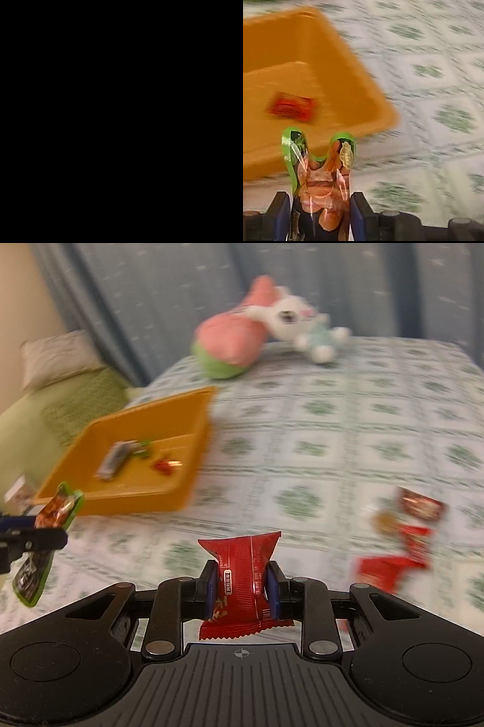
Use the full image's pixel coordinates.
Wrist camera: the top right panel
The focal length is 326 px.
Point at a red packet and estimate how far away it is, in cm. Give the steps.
Position in the image: (292, 106)
Opposite edges: (272, 103), (315, 112)
Size in the image = √((315 - 272)² + (112 - 103)²) = 44 px
Actual size ≈ 4.7 cm
Distance = focal length × actual size / size in the image = 326 × 4.7 / 44 = 34.8 cm
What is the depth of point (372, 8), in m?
0.518
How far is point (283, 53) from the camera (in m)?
0.407
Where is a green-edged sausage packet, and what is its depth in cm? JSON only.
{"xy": [325, 176], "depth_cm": 14.9}
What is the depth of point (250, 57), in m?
0.395
